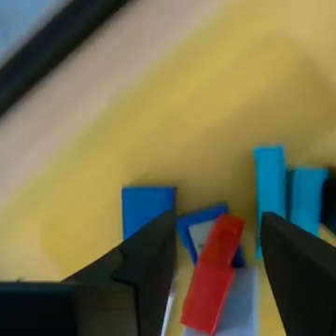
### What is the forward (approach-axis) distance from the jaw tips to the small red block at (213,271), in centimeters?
0.9 cm.

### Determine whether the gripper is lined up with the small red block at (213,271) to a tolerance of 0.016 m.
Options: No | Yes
No

